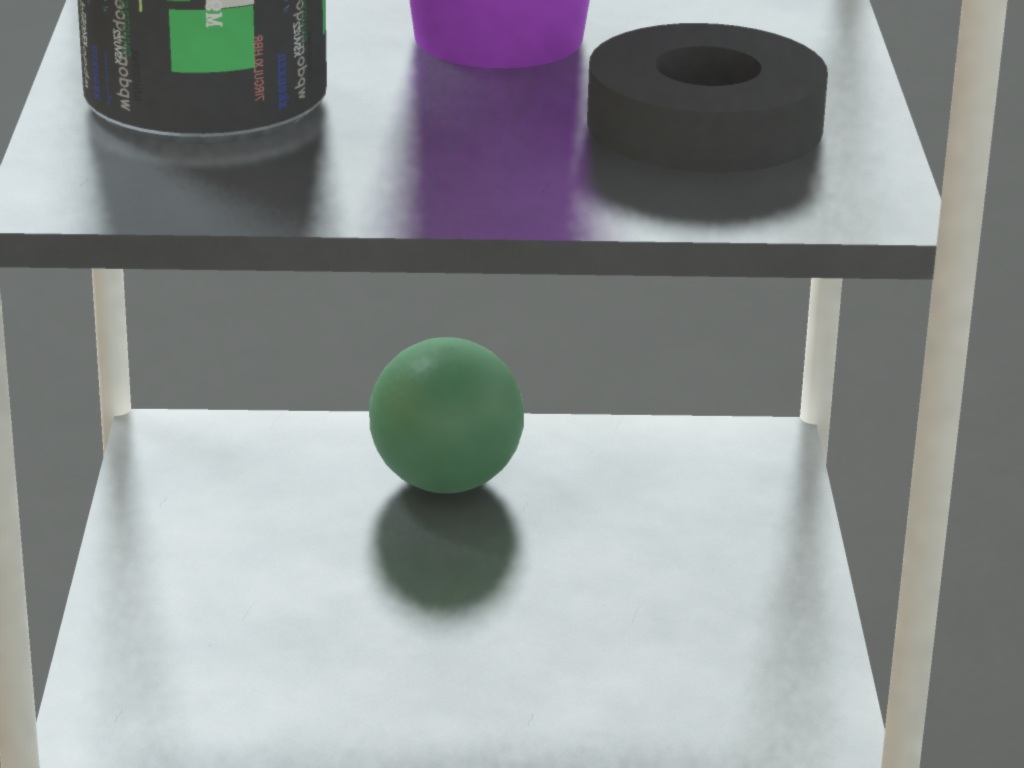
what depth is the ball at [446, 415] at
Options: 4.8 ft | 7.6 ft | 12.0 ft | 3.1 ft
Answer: 3.1 ft
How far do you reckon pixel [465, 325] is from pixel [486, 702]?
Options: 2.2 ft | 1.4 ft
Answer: 2.2 ft
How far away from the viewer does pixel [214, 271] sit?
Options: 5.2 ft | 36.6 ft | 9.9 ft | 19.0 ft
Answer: 5.2 ft
